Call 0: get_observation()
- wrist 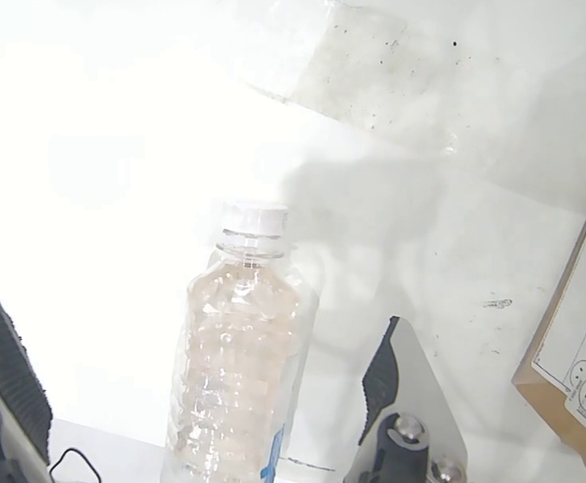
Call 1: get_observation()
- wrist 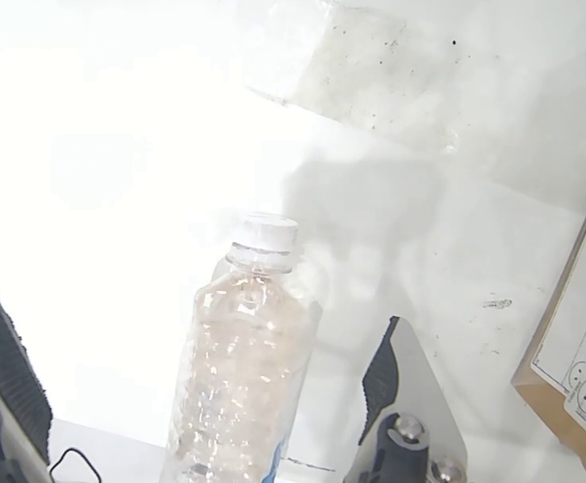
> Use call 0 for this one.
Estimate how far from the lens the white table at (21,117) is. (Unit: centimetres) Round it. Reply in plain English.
That's 20 cm.
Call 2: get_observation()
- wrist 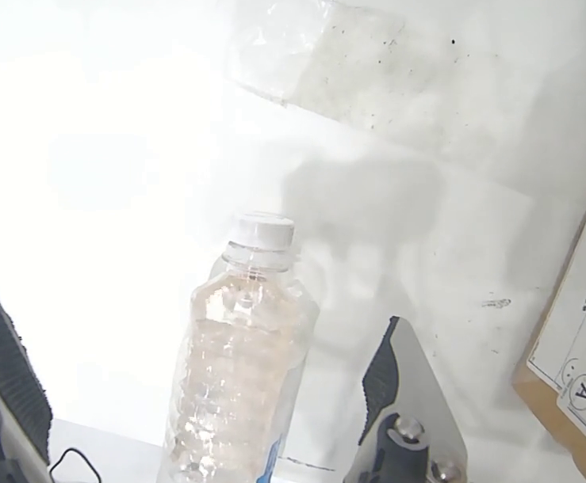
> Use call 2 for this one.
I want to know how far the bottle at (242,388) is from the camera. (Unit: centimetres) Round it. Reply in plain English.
It's about 17 cm away.
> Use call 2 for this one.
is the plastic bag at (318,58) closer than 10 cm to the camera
No
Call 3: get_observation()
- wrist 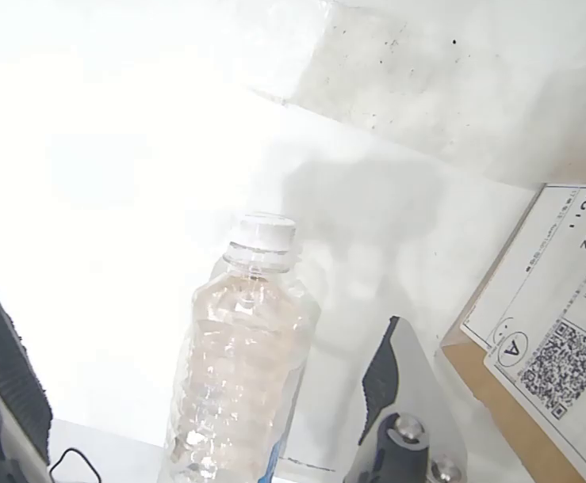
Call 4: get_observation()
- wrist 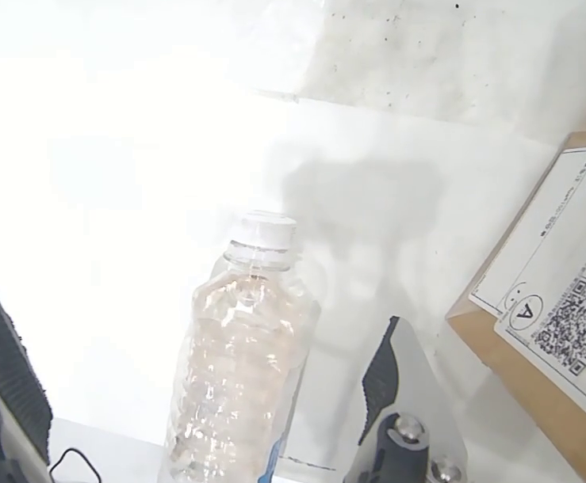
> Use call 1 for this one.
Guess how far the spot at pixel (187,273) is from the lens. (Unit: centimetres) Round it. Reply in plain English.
Roughly 22 cm from the viewpoint.
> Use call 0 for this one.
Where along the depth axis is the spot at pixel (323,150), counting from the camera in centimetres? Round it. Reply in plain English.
Estimated at 20 cm.
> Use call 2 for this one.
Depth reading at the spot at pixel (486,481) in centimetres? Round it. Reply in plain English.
Close to 24 cm.
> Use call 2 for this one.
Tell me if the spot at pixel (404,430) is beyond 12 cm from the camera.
No
